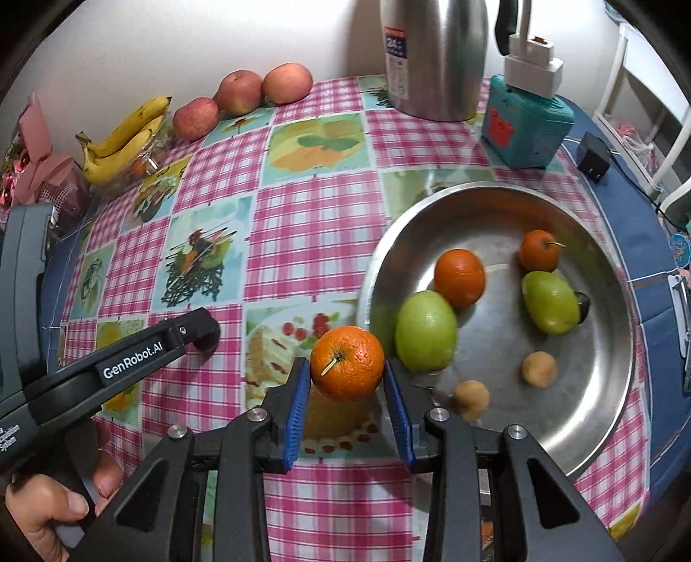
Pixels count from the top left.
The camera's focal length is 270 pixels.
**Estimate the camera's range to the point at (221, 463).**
2.2 inches

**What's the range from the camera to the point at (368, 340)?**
4.8 inches

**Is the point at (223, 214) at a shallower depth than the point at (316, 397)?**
no

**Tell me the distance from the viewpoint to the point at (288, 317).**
7.7 inches

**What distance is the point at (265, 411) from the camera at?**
3.1 inches

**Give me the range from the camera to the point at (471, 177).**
8.5 inches

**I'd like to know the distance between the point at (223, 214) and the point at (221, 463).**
9.8 inches

